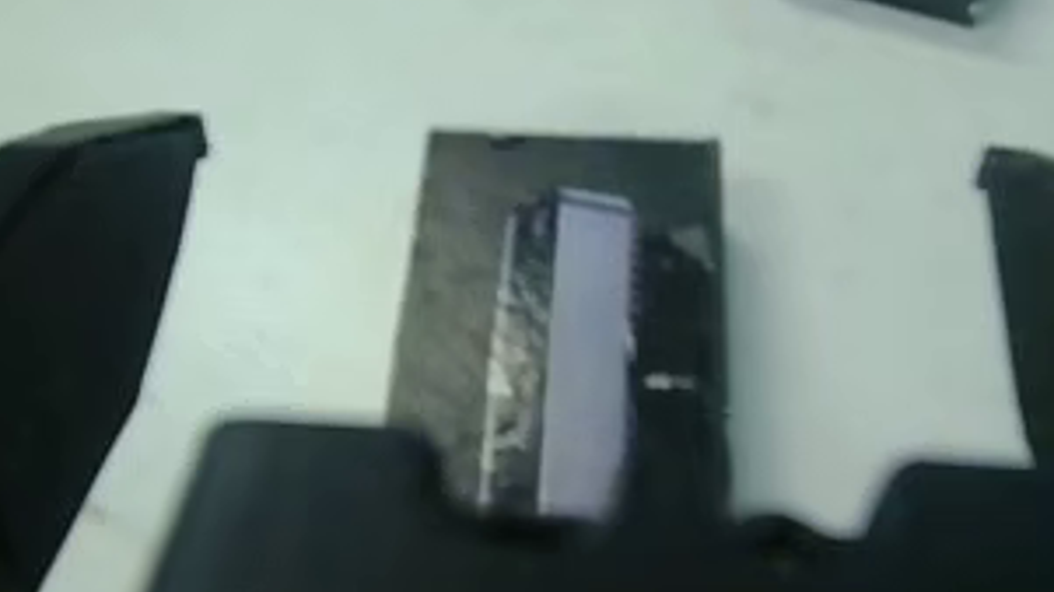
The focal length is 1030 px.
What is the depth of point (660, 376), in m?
0.176
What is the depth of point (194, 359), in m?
0.208
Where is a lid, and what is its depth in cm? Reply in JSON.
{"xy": [572, 320], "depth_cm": 18.1}
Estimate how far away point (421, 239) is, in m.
0.195
